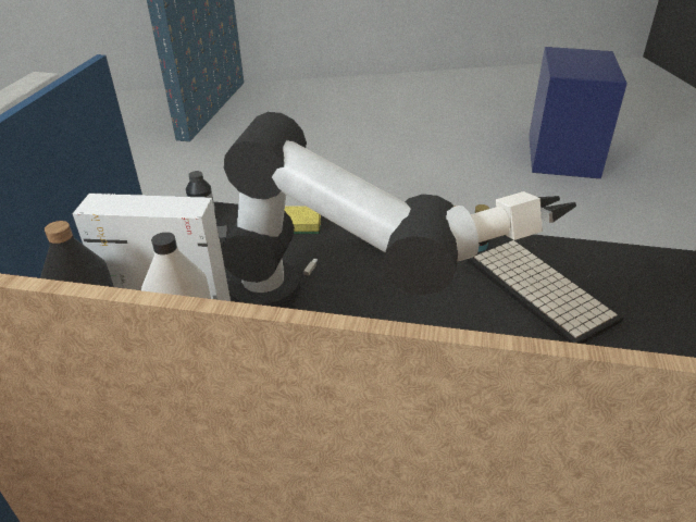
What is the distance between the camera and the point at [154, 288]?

about 821 mm

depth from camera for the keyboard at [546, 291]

about 1156 mm

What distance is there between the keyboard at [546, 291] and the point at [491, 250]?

about 161 mm

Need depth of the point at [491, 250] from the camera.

about 1266 mm

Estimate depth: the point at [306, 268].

about 1240 mm

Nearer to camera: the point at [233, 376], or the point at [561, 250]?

the point at [233, 376]

